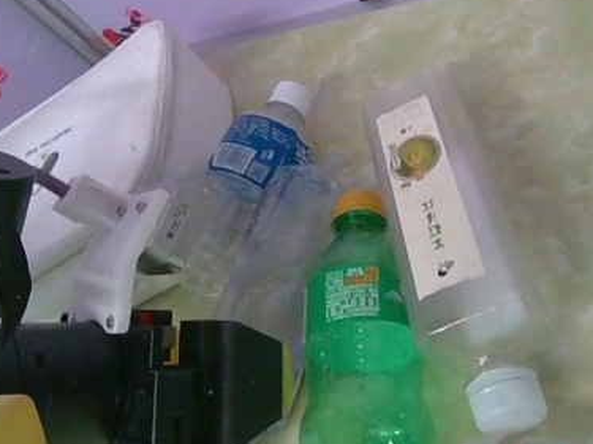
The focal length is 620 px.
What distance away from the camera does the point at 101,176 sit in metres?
0.433

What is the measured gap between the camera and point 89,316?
29.1 centimetres

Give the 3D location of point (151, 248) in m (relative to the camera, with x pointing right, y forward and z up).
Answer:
(-0.066, 0.288, -0.012)

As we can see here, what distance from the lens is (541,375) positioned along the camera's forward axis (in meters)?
0.286

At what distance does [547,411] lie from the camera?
0.907 feet

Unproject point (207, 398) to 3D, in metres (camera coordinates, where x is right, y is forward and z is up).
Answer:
(-0.038, 0.276, -0.077)

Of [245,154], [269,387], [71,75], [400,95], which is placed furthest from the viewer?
[71,75]

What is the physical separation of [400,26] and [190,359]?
32.4 centimetres

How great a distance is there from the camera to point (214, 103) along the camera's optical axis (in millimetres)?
519

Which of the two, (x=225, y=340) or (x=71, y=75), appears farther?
(x=71, y=75)

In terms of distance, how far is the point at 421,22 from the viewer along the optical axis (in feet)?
1.539

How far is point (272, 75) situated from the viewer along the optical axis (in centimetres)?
55.3

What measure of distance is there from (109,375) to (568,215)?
0.237m

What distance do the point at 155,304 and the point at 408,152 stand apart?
0.250 meters

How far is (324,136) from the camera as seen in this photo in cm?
46.7

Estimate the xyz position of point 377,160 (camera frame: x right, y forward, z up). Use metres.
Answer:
(0.046, 0.344, 0.035)

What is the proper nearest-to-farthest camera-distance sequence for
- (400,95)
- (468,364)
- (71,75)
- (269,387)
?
(468,364) → (269,387) → (400,95) → (71,75)

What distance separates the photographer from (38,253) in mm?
434

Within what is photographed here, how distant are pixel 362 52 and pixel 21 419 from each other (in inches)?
17.35

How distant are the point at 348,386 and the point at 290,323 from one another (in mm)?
73

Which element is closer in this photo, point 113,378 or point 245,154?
point 113,378

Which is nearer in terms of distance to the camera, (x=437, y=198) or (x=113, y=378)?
(x=113, y=378)

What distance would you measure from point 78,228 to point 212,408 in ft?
0.644
